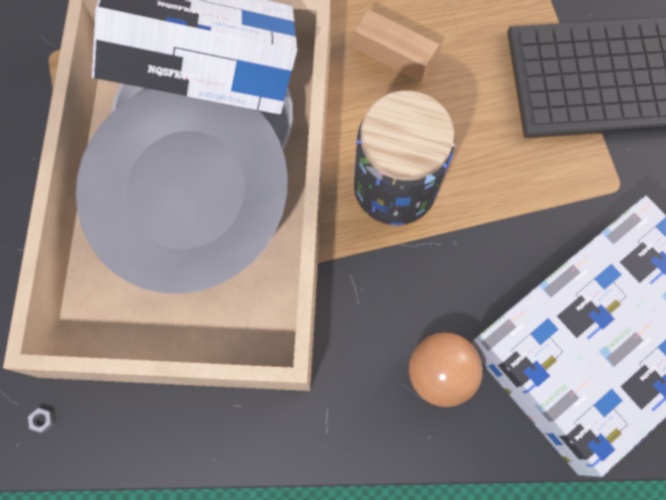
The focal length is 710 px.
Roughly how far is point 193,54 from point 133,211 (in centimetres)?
16.3

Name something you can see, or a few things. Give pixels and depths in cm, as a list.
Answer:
- plate (180, 190): 67.1 cm
- jar (401, 157): 60.0 cm
- nut (35, 417): 66.5 cm
- ball (445, 369): 61.6 cm

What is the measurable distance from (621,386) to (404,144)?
284 mm

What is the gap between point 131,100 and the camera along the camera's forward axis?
0.674 meters

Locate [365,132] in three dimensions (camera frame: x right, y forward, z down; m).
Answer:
(0.028, 0.606, -0.101)

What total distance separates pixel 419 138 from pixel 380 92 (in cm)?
17.8

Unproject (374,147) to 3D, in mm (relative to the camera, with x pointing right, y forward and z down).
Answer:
(35, 602, -87)

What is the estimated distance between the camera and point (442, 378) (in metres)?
0.617

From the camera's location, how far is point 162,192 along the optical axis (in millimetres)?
673

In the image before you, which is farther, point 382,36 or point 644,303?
point 382,36

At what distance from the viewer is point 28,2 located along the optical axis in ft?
2.616

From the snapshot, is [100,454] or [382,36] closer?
[100,454]

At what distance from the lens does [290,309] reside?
69.6cm

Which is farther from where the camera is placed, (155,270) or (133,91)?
(133,91)

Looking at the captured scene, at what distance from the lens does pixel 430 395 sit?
62.8cm

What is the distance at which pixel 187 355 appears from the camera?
0.683 metres

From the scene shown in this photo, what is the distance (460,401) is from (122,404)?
0.317 m

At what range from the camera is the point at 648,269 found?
644 mm
